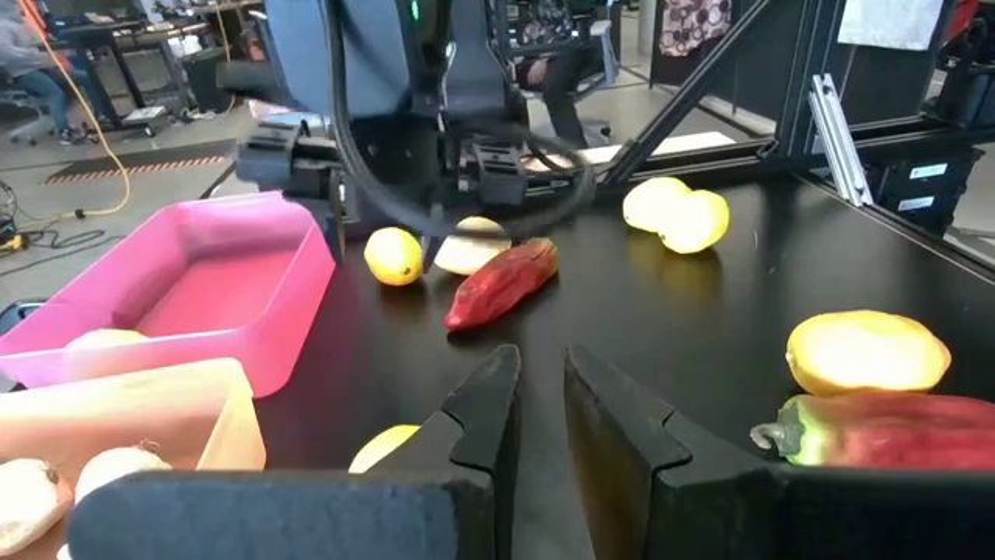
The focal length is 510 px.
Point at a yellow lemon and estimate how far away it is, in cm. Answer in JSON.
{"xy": [692, 223], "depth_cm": 44.7}
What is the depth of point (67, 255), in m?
2.688
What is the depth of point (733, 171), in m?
0.586
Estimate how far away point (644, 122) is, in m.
3.310
